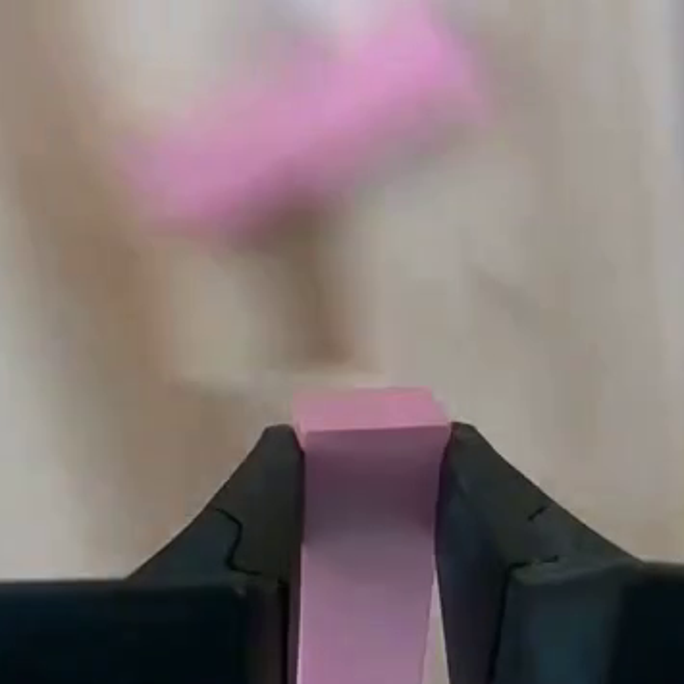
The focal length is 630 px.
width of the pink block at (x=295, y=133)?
0.030 m.
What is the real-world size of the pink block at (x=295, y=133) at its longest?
0.082 m.
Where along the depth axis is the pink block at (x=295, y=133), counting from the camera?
0.148 m.
